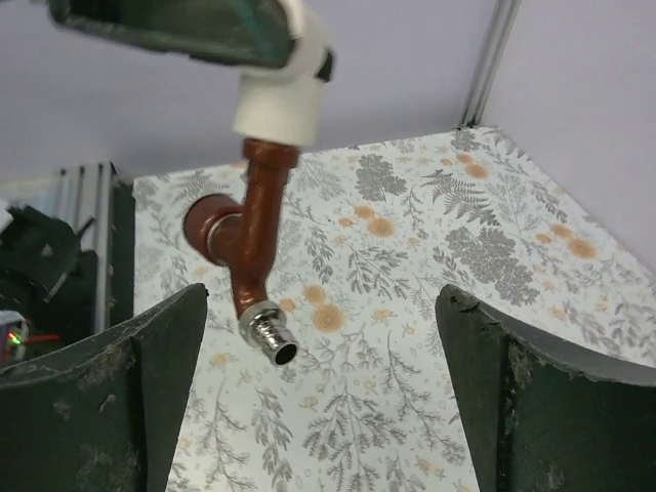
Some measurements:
the surface at (475, 19) distance to camera (inches): 28.3
the surface at (358, 204) z distance from camera (inches): 25.6
the surface at (407, 380) camera distance (inches): 17.8
closer to viewer the surface at (617, 52) vs the surface at (376, 428): surface at (376, 428)
the surface at (516, 211) distance from viewpoint (inches): 25.6
distance camera to the surface at (572, 85) (inches): 25.1
